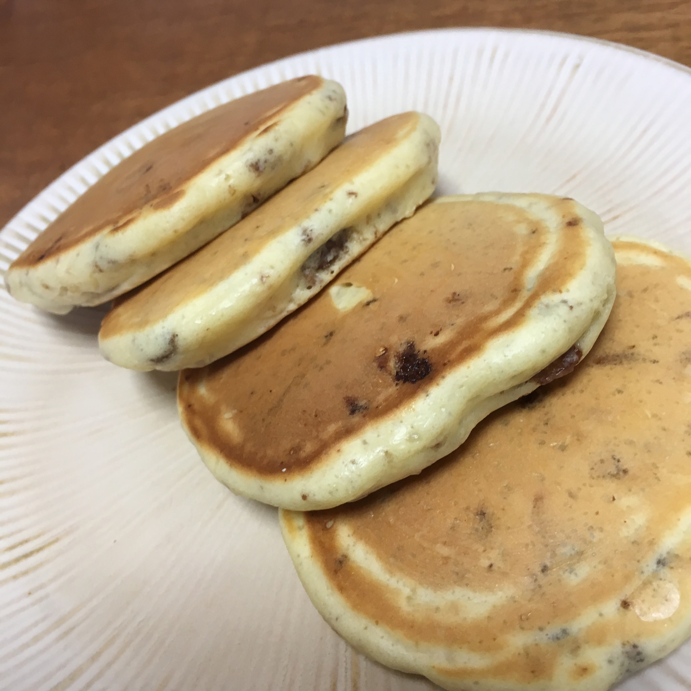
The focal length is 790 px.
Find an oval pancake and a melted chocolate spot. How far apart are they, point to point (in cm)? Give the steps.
Oval pancake: pixel (405, 349), depth: about 16.5 cm
Melted chocolate spot: pixel (559, 366), depth: about 16.5 cm
Gap across the image: about 3.3 cm
Depth gap = 16.5 - 16.5 = 0.0 cm
Distance = sqrt(gap across the image^2 + depth gap^2) = sqrt(3.3^2 + 0.0^2) = 3.3 cm
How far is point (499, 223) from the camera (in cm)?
18.7
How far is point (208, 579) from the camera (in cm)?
18.8
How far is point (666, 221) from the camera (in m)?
0.208
